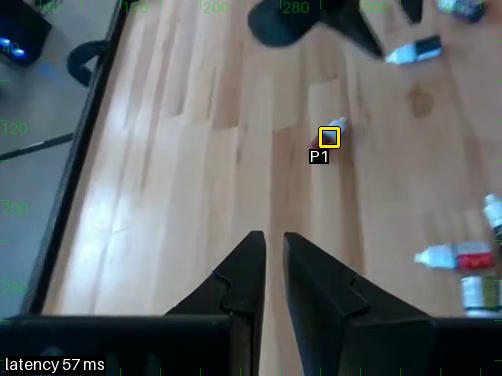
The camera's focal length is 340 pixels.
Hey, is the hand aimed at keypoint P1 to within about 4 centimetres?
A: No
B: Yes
A: No
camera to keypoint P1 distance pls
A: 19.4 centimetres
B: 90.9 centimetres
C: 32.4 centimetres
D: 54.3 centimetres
C: 32.4 centimetres
